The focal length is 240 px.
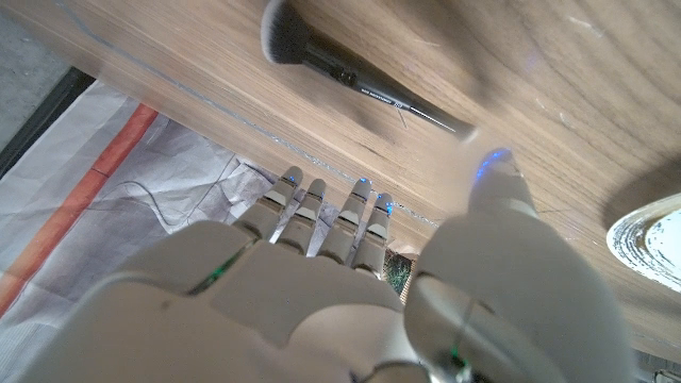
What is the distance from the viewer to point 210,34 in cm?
19.6

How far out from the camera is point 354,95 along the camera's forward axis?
0.612ft

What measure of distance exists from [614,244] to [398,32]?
0.755 feet

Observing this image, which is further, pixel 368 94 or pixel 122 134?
pixel 122 134

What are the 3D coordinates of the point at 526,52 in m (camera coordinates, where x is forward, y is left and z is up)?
(0.108, -0.083, 0.062)

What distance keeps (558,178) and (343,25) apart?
0.587 feet

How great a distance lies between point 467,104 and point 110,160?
0.702 metres

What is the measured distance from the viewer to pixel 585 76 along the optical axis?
10.6 centimetres

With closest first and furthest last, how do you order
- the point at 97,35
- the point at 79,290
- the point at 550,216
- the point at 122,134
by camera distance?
the point at 550,216 → the point at 97,35 → the point at 79,290 → the point at 122,134

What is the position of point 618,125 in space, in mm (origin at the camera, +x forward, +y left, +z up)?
(119, -138, 35)

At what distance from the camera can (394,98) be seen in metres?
0.156

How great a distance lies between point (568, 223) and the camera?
221 mm

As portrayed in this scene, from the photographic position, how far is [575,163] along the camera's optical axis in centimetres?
15.3

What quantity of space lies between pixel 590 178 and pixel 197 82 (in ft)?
1.300

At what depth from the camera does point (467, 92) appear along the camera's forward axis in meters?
0.140

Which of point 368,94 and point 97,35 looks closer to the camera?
point 368,94

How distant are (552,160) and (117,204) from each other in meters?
0.725

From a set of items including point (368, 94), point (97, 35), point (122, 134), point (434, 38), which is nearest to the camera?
point (434, 38)

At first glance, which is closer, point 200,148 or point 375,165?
point 375,165

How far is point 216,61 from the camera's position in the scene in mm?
230

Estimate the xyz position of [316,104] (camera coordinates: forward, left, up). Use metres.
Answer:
(0.224, 0.027, 0.083)

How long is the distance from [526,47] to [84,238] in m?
0.739

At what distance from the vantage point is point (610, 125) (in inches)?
4.77
